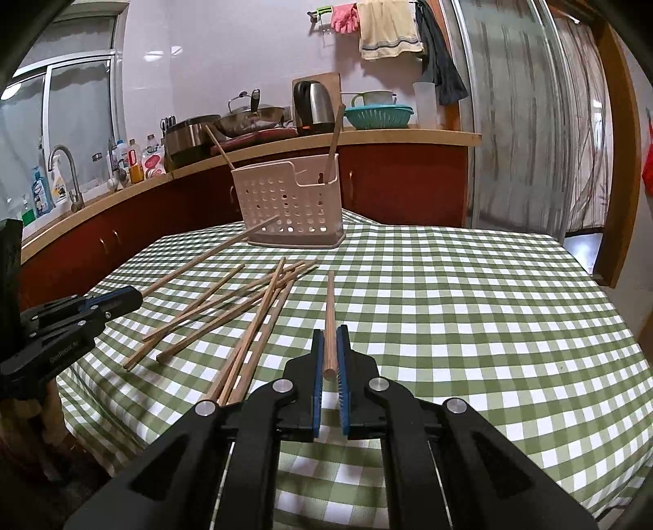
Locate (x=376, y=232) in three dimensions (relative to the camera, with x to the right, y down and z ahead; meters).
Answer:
(0.086, -0.075, 0.435)

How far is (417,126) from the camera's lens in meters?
0.839

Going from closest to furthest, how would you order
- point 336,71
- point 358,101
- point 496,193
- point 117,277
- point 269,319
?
point 269,319 < point 117,277 < point 358,101 < point 336,71 < point 496,193

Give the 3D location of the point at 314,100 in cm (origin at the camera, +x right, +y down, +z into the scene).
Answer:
(-4.9, -61.4, 72.5)

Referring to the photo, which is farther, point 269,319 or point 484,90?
point 484,90

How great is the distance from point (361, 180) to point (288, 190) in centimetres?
37.9

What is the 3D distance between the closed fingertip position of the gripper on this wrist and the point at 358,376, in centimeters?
4.3

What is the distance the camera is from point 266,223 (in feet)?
1.309

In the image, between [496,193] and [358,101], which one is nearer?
[358,101]

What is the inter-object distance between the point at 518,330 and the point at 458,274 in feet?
0.385

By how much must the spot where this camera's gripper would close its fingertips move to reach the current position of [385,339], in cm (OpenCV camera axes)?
(5.1, 2.3, 9.2)

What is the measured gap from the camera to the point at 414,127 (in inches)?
36.25

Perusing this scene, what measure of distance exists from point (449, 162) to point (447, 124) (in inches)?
21.60

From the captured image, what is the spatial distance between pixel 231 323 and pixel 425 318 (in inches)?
8.21

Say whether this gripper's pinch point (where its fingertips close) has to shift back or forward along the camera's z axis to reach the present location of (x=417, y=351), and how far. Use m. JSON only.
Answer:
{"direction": "forward", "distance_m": 0.073}

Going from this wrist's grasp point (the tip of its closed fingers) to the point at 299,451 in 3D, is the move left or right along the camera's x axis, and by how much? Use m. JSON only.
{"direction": "left", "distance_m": 0.020}

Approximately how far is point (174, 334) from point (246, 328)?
3.77 inches

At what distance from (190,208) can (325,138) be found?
65.2cm

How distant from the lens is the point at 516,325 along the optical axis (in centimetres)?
20.2

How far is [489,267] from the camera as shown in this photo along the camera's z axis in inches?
11.84

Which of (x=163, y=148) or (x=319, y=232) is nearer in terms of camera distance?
(x=319, y=232)

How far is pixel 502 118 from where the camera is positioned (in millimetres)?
971

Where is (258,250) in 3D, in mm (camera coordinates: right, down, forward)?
(-123, -44, 431)

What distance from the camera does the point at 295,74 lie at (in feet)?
3.245

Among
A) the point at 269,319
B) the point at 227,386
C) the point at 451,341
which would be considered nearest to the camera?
the point at 227,386

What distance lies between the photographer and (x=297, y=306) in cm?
27.9

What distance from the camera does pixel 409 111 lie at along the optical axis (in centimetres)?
78.1
